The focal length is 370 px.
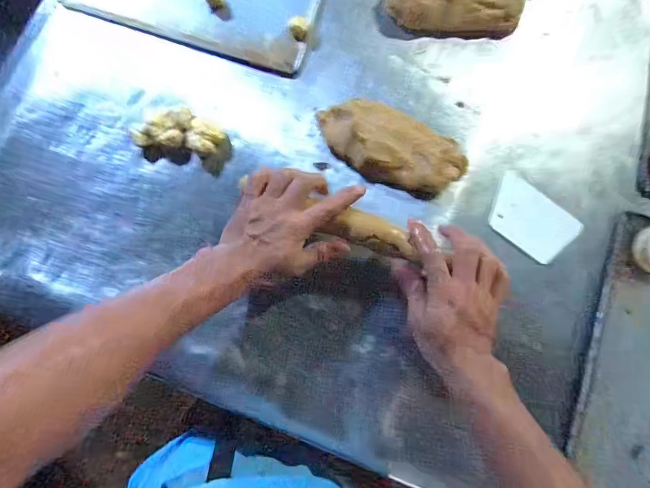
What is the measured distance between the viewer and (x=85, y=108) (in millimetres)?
489

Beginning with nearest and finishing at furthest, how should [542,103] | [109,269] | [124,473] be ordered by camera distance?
[124,473] < [109,269] < [542,103]

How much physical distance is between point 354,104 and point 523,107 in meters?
0.232

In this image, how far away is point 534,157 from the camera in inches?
19.09

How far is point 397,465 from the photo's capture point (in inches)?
15.05

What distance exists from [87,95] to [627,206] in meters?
0.731

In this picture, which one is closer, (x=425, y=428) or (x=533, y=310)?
(x=425, y=428)

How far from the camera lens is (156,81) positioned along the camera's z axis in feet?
1.644

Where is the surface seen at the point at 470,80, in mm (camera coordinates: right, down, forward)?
(199, -224, 503)

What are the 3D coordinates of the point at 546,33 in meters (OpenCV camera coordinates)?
(0.316, -0.300, 0.525)

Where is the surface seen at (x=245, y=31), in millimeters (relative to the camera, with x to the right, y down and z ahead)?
(-112, -296, 513)

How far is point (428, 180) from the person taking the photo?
1.489 feet

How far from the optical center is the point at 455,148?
0.449m

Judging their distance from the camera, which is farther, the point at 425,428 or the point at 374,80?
the point at 374,80

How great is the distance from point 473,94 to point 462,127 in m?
0.050

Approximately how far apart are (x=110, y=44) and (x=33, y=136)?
159mm

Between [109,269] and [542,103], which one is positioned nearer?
[109,269]

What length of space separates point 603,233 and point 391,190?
0.921 ft

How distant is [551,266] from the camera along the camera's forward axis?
0.469 m

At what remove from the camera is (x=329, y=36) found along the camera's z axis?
518 mm

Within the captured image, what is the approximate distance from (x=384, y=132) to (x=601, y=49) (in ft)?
1.181

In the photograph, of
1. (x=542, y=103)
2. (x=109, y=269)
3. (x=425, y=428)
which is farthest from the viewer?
(x=542, y=103)

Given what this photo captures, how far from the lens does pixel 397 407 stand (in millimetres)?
400
